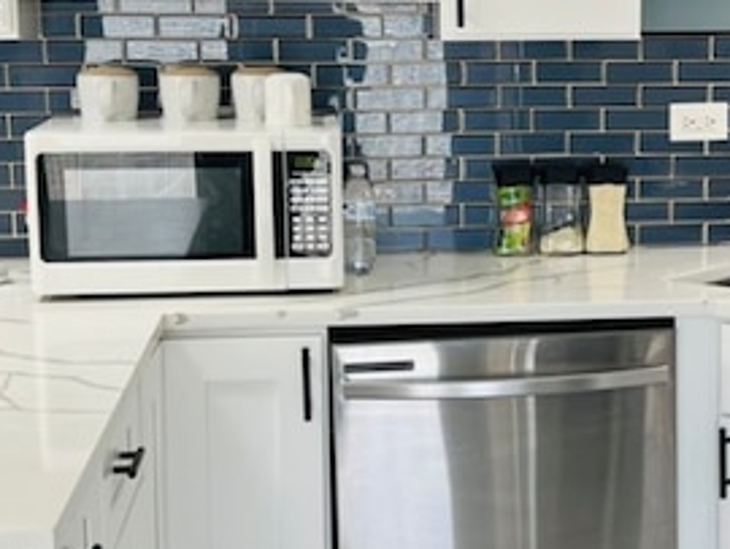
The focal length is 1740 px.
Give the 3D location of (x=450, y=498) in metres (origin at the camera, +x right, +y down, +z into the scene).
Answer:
(0.15, 0.39, 3.06)

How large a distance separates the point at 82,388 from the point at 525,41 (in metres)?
1.45

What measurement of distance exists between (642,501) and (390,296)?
1.91ft

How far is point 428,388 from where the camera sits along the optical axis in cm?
302

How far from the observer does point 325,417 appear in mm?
3063

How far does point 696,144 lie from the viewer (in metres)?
3.62

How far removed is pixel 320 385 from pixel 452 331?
0.81 feet

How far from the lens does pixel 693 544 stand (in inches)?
123

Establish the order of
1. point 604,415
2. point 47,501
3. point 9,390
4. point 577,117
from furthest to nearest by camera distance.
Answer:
point 577,117 → point 604,415 → point 9,390 → point 47,501

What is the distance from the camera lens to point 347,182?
11.3ft

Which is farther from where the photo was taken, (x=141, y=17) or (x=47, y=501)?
(x=141, y=17)

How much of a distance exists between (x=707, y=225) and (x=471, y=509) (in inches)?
37.4

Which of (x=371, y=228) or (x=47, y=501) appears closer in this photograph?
(x=47, y=501)

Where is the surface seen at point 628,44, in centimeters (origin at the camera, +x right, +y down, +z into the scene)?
(55, -48, 360)

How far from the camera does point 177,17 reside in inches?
141

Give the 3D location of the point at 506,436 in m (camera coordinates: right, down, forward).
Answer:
(0.25, 0.28, 3.04)

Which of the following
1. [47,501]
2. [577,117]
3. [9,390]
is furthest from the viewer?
[577,117]

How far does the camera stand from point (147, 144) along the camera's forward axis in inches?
124

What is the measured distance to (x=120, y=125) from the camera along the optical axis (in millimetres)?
3296

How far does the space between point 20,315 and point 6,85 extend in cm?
69

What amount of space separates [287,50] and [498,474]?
105cm

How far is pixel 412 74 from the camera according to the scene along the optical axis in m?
3.60
